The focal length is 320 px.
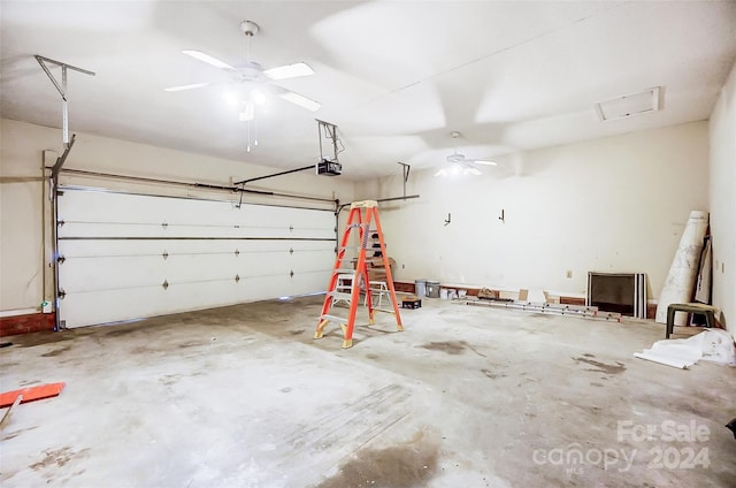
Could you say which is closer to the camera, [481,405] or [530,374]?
[481,405]

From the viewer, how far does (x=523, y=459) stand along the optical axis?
1.79m

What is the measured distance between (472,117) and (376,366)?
3618mm

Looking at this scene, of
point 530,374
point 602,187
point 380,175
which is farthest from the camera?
point 380,175

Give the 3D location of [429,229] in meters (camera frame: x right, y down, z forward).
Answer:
(1.51, -0.35, 7.93)

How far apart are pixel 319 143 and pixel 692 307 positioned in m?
5.68

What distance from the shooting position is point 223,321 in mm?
5320

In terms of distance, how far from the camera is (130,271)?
5523mm

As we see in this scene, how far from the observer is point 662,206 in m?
5.12

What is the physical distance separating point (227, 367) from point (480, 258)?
550 cm

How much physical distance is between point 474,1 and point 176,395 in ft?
12.5

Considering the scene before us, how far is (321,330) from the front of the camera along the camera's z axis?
430 cm

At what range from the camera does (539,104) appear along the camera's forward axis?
13.7 ft

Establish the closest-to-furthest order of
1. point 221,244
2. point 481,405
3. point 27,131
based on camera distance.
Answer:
point 481,405 → point 27,131 → point 221,244

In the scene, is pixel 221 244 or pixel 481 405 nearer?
pixel 481 405

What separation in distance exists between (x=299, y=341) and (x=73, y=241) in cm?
399

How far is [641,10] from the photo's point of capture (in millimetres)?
2473

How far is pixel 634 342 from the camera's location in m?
3.92

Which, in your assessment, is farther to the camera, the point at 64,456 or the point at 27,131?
the point at 27,131

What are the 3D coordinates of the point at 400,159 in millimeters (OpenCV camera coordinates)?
(705, -1818, 6941)

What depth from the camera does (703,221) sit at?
4.66m

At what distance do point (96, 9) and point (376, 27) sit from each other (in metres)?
2.11

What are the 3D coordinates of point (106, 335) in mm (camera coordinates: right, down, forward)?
(-3661, 1279, 4516)
